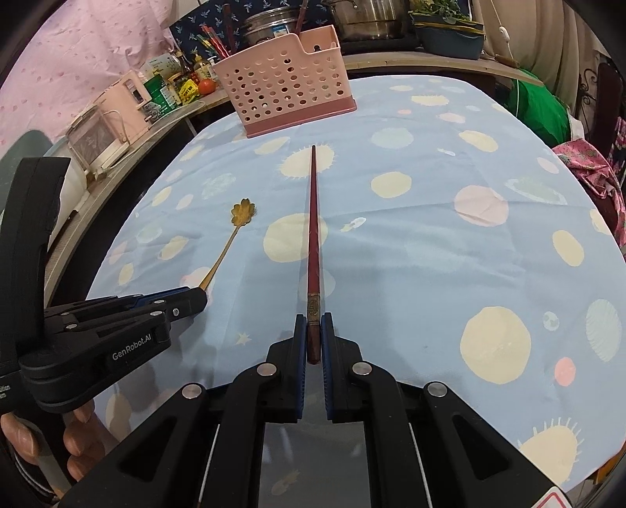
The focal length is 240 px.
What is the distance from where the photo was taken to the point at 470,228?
145 millimetres

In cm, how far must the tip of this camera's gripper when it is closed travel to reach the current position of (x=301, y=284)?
4.1

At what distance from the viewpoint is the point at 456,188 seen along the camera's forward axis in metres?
0.169

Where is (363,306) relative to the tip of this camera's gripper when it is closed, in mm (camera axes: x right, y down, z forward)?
(28, -10, 11)

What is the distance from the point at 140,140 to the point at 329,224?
710 millimetres

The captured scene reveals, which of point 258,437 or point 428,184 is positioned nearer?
point 258,437

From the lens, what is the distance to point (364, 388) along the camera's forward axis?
0.069 m

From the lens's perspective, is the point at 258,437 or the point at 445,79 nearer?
the point at 258,437

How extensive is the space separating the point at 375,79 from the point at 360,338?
1.777ft

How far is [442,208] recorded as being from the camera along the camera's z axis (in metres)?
0.162

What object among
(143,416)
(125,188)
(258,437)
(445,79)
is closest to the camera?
(258,437)

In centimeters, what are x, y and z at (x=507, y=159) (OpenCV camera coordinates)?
(19.8, -10.6, 17.3)

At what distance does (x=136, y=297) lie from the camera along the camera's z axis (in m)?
0.141

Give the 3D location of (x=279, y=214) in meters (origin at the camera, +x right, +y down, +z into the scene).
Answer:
(-0.031, -0.042, 0.210)

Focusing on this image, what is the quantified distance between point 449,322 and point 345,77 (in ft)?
1.105

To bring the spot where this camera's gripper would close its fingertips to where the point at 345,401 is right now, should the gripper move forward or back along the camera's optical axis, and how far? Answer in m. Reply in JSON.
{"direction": "back", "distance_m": 0.065}

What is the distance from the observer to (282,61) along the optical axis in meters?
0.246

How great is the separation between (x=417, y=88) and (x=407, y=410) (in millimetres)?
478

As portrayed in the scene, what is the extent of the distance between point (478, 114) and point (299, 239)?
315 mm

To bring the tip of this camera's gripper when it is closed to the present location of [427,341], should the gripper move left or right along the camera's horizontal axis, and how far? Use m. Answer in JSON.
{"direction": "right", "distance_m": 0.060}

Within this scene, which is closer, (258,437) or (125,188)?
(258,437)

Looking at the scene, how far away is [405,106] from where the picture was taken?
0.928ft

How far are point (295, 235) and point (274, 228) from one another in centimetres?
2.4

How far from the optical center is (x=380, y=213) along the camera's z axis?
17.7cm

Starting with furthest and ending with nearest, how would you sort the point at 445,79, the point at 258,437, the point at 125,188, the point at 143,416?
1. the point at 125,188
2. the point at 445,79
3. the point at 143,416
4. the point at 258,437

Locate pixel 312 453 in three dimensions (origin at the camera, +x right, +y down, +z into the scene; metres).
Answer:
(-0.001, 0.100, 0.098)

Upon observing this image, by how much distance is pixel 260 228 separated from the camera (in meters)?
0.207
